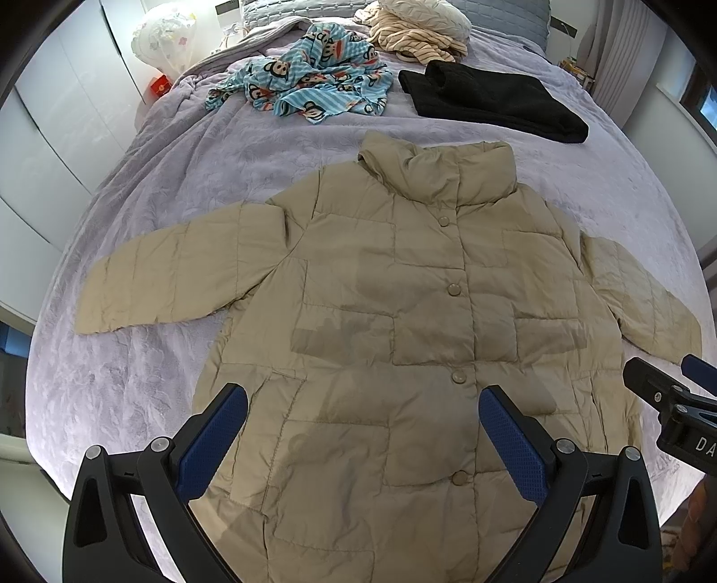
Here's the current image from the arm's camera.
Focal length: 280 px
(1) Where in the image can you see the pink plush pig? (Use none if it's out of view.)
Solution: none
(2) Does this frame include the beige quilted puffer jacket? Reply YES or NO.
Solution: YES.
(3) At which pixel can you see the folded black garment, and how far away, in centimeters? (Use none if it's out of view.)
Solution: (488,105), 44.6 cm
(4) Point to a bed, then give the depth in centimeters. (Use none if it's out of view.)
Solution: (148,179), 41.1 cm
